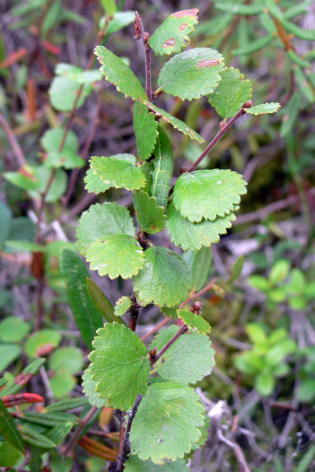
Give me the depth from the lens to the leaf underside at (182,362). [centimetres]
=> 17.5
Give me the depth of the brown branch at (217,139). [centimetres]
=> 16.8
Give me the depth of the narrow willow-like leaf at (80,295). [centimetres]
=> 21.1
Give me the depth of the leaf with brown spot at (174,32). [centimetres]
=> 16.7
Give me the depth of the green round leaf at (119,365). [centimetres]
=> 15.8
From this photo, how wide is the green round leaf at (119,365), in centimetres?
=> 2.0
